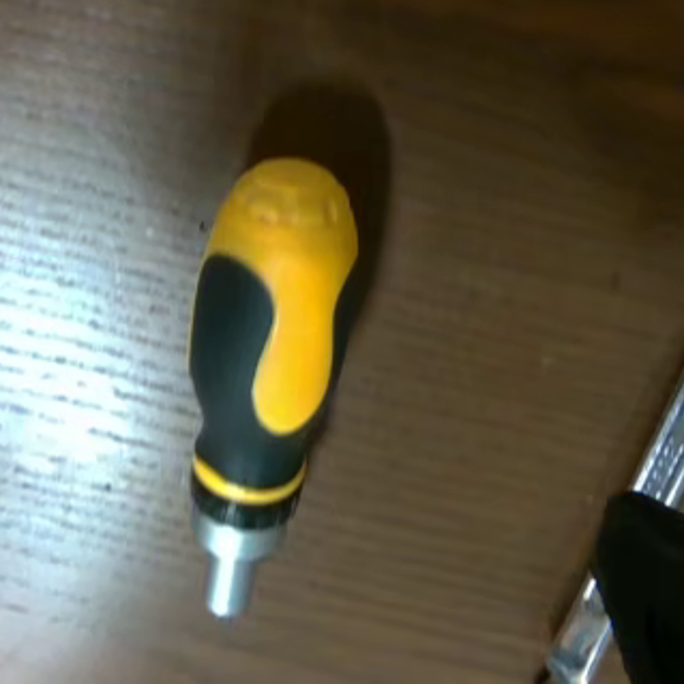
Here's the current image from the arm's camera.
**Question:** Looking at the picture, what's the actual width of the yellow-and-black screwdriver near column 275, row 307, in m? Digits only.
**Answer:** 0.026

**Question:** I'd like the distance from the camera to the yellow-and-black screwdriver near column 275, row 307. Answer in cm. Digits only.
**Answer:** 12.0

